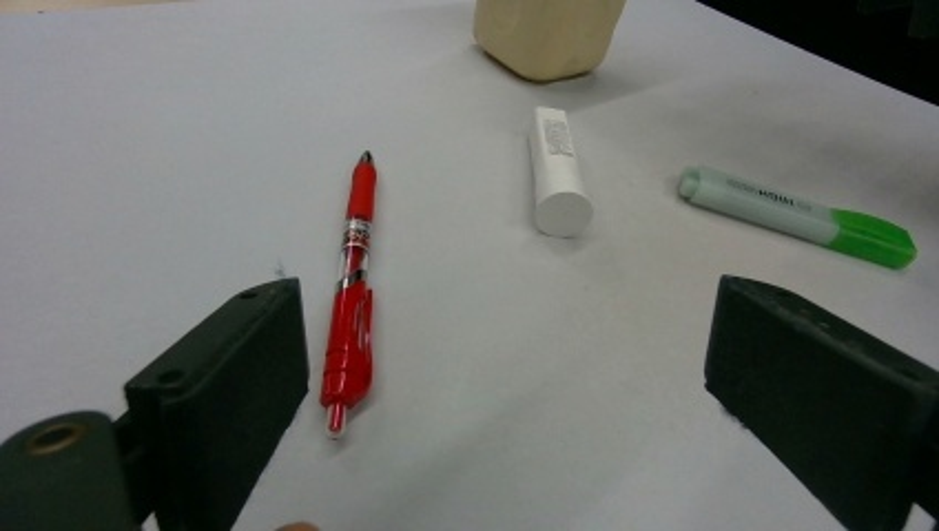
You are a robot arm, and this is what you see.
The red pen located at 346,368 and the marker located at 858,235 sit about 26.5 cm from each other.
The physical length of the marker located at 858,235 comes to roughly 12.2 cm.
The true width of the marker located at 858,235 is 2.1 cm.
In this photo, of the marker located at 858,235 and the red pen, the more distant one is the marker.
